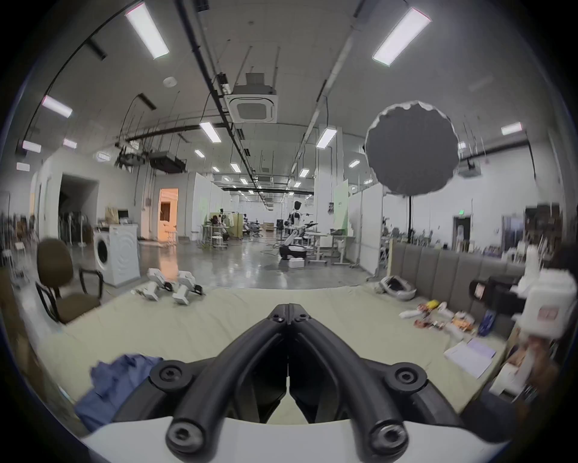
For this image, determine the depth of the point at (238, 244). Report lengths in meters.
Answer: Roughly 6.558 meters from the viewpoint.
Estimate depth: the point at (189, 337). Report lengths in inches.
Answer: Estimated at 20.8 inches.
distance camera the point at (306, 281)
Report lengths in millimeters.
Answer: Around 2850 millimeters.
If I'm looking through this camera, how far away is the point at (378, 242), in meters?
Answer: Roughly 2.796 meters from the viewpoint.
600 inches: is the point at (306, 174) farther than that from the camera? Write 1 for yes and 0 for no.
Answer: 0
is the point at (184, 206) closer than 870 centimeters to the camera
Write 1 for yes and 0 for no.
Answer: 1
